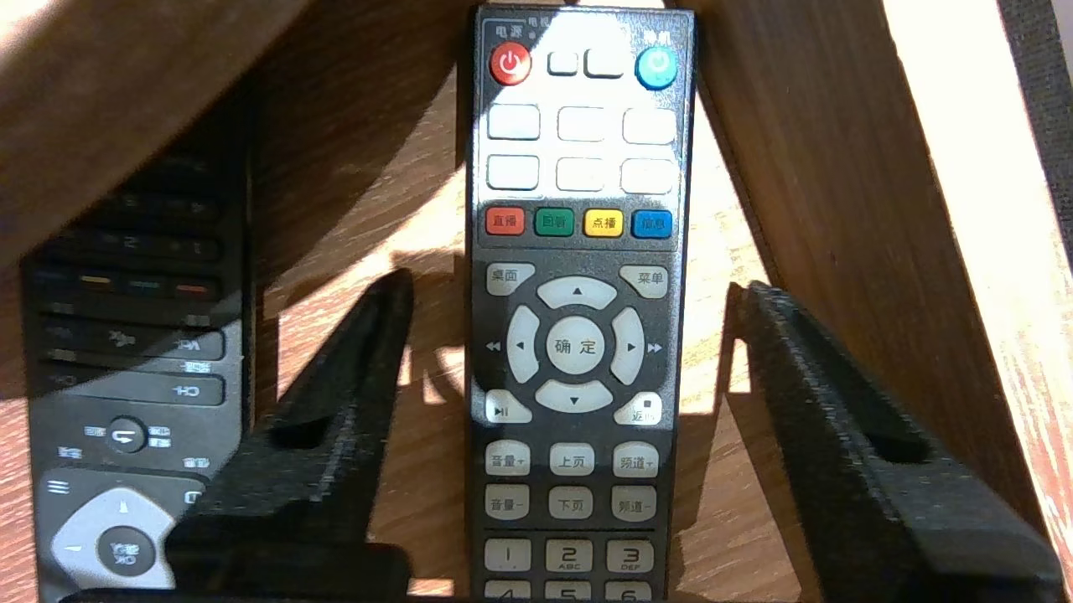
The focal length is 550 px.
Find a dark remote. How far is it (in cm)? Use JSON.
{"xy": [578, 335], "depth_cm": 8.7}
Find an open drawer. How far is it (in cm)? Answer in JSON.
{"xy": [419, 469], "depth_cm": 14.2}
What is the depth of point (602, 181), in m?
0.085
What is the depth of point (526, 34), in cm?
8.2
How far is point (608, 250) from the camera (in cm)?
8.6
